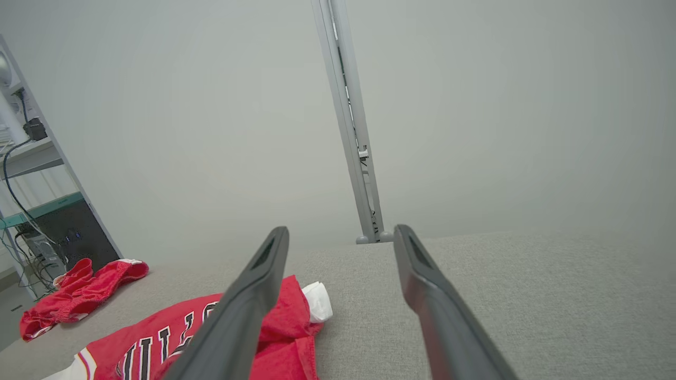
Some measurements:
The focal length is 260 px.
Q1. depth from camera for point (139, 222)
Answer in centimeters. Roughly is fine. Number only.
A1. 91

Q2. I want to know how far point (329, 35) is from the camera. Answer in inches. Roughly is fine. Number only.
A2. 23

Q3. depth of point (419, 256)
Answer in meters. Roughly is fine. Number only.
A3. 0.09

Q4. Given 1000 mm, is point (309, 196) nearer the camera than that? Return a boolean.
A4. true

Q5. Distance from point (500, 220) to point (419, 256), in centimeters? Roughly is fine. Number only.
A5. 71

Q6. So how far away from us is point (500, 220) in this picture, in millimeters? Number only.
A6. 681

